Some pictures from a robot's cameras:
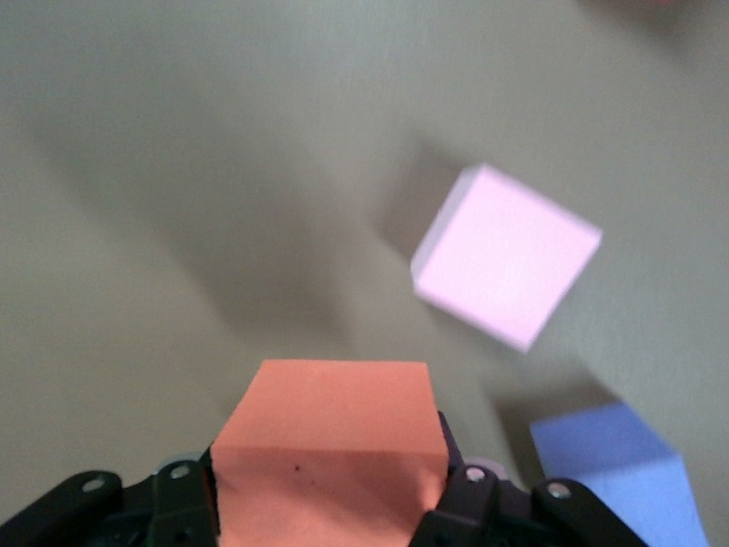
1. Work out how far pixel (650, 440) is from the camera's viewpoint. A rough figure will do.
22 cm.
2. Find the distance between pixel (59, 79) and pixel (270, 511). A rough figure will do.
Roughly 27 cm in a straight line.
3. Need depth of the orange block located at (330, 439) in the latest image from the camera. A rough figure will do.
The orange block located at (330, 439) in the latest image sits about 12 cm away.
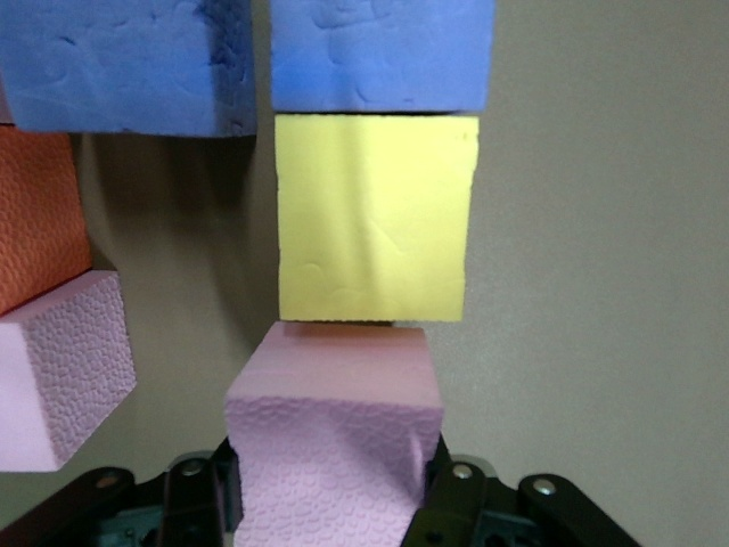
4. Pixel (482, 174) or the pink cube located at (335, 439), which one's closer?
The pink cube located at (335, 439), by the look of it.
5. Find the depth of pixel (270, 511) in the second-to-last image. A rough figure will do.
Pixel (270, 511) in the second-to-last image sits about 12 cm away.
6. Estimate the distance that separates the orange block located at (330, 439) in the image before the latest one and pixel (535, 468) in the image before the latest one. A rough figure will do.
Around 22 cm, point to point.
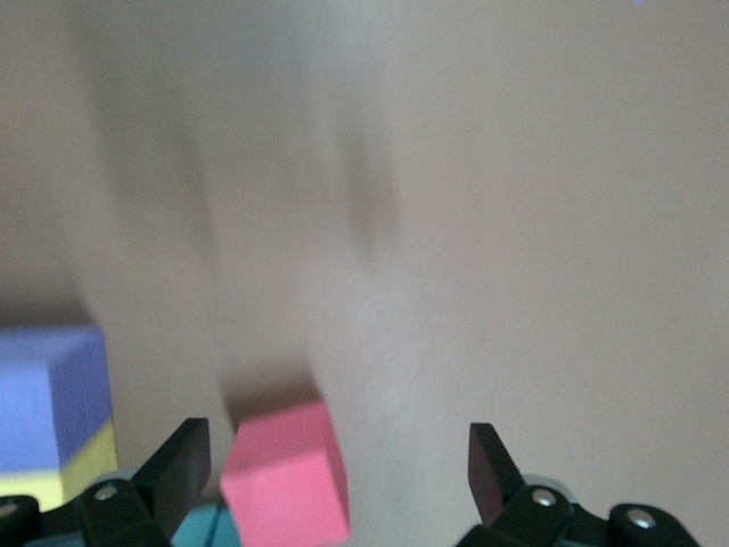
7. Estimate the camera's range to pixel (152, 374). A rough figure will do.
Its depth is about 28 cm.
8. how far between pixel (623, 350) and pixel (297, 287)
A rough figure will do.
Best guess: 23 cm.
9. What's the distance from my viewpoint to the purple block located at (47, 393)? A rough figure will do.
Somewhere near 22 cm.
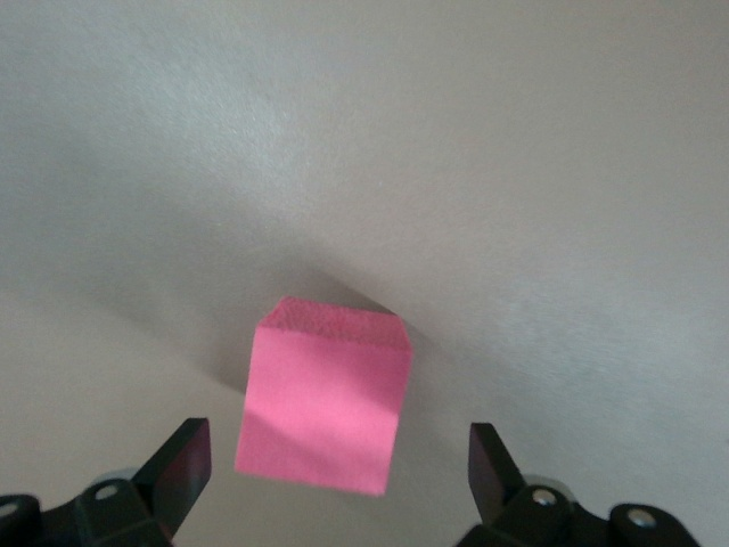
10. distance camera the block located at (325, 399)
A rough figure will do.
Its depth is about 17 cm.
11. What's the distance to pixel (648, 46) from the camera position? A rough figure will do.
Pixel (648, 46) sits about 21 cm away.
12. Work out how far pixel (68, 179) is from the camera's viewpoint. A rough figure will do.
That's 22 cm.
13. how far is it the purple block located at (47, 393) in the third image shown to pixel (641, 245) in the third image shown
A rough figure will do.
Best guess: 36 cm.
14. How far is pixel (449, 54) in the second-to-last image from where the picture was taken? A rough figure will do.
It's 26 cm away.
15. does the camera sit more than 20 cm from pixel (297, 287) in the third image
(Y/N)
Y
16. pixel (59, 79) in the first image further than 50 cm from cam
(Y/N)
N
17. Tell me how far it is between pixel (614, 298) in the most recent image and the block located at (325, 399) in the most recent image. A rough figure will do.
Approximately 16 cm.
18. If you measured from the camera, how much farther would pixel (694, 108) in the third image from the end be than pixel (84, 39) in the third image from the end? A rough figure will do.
Around 6 cm, I think.
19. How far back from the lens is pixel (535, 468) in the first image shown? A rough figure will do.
About 28 cm.
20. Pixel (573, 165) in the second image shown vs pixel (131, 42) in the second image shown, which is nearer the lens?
Pixel (131, 42) in the second image shown is closer to the camera.
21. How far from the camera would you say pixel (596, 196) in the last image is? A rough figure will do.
Depth: 22 cm.
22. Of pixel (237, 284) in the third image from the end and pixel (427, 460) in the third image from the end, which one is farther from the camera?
Pixel (237, 284) in the third image from the end is the farther one.
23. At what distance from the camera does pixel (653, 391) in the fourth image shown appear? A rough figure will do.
About 23 cm from the camera.
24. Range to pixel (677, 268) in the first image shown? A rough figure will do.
It's 25 cm away.
